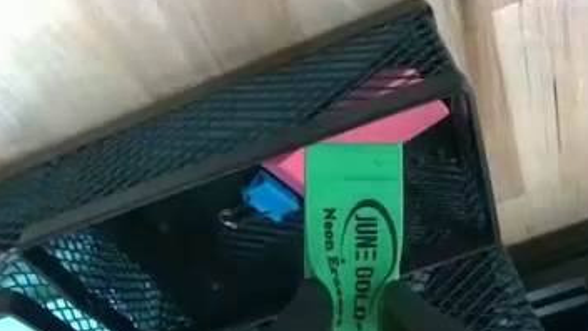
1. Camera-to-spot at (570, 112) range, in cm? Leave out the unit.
15.5
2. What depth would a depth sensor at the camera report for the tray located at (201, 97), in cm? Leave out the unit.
13.9
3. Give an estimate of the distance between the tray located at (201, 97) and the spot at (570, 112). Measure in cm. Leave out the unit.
10.4
